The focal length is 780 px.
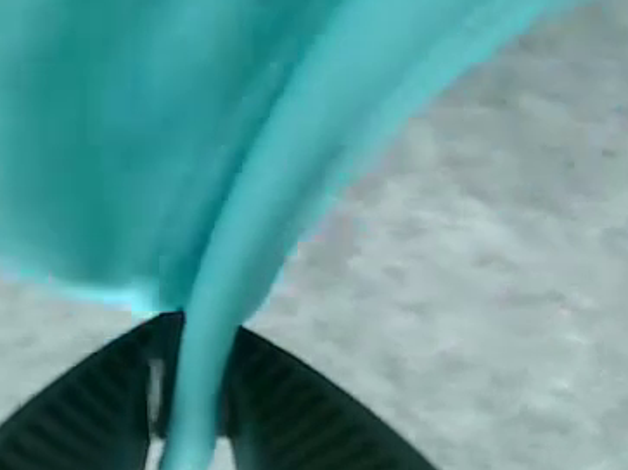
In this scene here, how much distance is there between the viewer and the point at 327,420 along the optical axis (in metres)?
0.108

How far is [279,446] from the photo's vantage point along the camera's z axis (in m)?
0.104

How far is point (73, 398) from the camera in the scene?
0.350ft

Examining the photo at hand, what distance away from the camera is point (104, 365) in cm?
11.4

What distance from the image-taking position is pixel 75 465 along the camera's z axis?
96mm

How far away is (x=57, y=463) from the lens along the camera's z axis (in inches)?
3.75

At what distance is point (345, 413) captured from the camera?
0.109 m
